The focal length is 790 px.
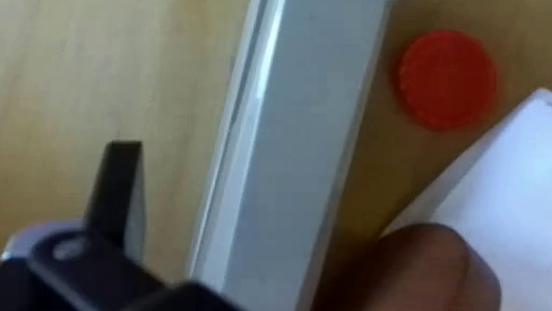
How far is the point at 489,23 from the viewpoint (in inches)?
10.57

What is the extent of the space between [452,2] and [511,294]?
95 mm

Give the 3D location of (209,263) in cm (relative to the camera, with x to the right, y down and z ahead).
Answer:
(-1.8, 2.8, 21.0)

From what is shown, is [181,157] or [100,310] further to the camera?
[181,157]

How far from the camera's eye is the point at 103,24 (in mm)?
249

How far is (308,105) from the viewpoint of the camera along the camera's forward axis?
0.194m

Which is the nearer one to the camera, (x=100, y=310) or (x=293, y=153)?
(x=100, y=310)

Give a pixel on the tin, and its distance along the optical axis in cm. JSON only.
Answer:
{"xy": [421, 282], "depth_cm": 23.2}

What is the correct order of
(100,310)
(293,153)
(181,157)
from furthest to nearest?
(181,157) > (293,153) > (100,310)

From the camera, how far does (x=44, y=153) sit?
24.6 centimetres

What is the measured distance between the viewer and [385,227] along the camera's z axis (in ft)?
0.852

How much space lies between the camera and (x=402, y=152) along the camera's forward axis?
0.262 meters

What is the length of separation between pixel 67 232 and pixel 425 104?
0.536 ft

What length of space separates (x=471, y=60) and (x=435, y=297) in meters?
0.078

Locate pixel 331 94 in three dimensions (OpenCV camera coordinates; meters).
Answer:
(0.013, -0.015, 0.193)

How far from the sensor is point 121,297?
0.103m

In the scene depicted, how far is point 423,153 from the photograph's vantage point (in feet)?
0.861

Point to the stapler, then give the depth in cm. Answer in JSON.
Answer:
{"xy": [309, 74], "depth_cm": 19.2}

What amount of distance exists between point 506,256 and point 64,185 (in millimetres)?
140
